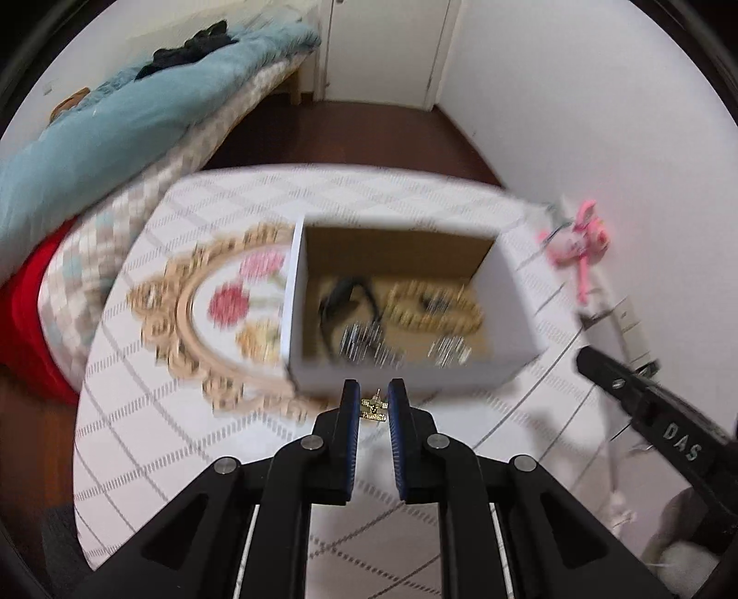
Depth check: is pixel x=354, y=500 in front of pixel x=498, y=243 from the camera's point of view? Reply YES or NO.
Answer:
YES
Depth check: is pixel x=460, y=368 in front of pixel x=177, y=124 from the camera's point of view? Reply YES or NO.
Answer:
YES
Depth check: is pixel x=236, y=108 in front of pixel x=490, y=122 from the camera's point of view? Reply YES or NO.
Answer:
YES
